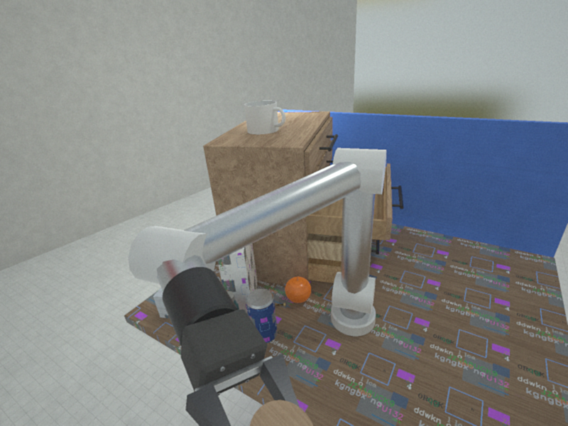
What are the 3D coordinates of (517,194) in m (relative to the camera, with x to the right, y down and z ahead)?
(0.748, -0.060, 1.013)

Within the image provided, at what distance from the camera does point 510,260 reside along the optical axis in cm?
98.4

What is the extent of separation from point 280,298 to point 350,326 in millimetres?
226

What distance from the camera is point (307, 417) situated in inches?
10.82

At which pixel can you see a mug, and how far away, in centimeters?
(263, 117), 86.2 centimeters

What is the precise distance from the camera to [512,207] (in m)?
1.037

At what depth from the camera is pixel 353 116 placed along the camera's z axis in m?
1.186

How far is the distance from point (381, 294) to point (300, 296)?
0.770 feet

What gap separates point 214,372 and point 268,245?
60.2 centimetres

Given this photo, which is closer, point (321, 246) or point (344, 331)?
point (344, 331)

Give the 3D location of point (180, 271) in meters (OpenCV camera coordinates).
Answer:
(-0.132, 0.075, 0.404)

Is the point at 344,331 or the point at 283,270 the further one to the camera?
the point at 283,270

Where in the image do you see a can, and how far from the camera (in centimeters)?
(263,313), 72.0 centimeters

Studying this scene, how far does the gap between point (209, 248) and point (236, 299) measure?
38.2 centimetres

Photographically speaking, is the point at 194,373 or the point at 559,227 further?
the point at 559,227

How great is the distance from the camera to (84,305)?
2.148 m

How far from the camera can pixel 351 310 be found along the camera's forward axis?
761 mm

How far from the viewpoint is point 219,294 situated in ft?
1.233

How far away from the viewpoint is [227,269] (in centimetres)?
76.1
